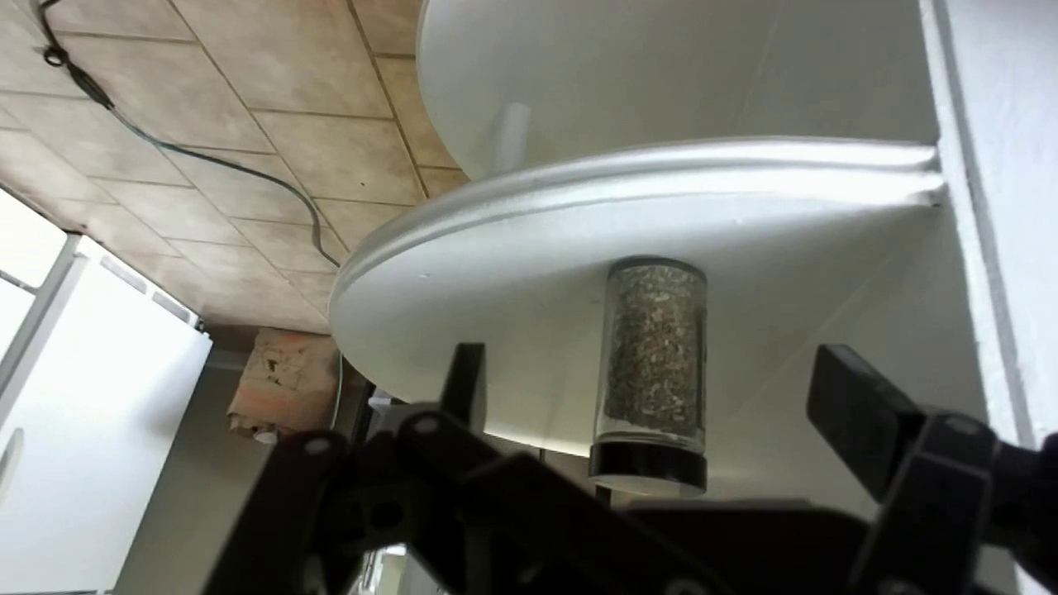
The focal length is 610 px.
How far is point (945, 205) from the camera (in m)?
0.20
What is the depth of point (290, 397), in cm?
247.4
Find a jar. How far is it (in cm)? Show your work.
Location: (655, 347)
Opposite edges: (600, 372), (704, 380)
Size in pixels = √((704 - 600)² + (380 - 372)²) = 104 px
True size ≈ 4.1 cm
Distance from the camera = focal length · true size / size in pixels = 610 · 4.1 / 104 = 24.0 cm
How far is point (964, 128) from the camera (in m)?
0.20
